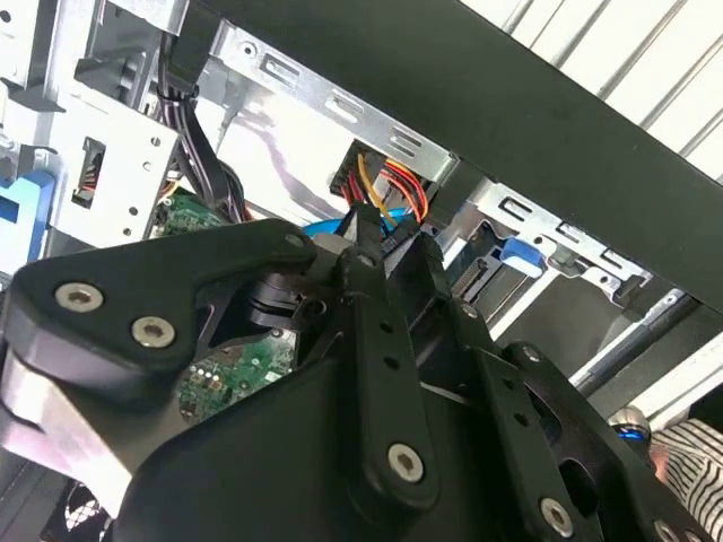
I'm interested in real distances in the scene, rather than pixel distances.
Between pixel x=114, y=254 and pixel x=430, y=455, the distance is 6.3 cm.
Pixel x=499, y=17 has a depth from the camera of 27.9 cm.
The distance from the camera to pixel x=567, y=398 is 10.5 cm.
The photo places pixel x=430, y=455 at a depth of 6.6 cm.
